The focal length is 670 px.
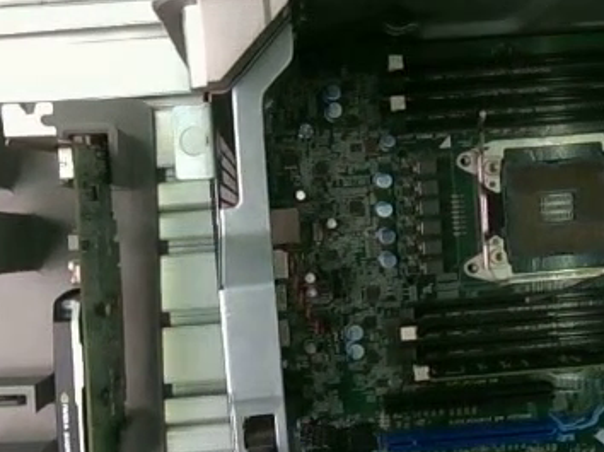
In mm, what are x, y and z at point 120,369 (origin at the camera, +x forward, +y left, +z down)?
(342, 93, 74)

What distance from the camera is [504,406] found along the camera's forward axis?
1.163ft

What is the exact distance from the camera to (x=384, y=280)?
354 mm

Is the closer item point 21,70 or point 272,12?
point 272,12

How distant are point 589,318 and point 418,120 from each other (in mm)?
138

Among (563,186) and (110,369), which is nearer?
(110,369)

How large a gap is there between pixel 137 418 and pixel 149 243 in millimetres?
94

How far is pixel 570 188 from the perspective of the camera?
1.163 feet

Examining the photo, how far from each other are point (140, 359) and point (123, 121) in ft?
0.42

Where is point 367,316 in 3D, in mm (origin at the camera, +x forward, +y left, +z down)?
(352, -34, 48)

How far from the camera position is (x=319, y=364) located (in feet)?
1.16

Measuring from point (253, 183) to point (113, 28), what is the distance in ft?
0.66

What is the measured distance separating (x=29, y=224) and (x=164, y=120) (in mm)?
91

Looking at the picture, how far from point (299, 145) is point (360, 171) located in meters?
0.04

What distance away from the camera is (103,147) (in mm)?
325

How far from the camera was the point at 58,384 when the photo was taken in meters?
0.29

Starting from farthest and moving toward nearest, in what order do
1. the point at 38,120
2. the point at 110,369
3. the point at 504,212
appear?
the point at 504,212, the point at 110,369, the point at 38,120

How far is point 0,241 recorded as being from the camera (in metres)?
0.31

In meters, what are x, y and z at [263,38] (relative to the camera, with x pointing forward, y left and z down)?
(0.211, 0.012, -0.058)

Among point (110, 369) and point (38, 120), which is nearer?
point (38, 120)

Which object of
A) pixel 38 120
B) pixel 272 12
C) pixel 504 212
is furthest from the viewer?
pixel 504 212

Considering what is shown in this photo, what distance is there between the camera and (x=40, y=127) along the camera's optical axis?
0.24m

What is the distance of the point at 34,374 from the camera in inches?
14.28
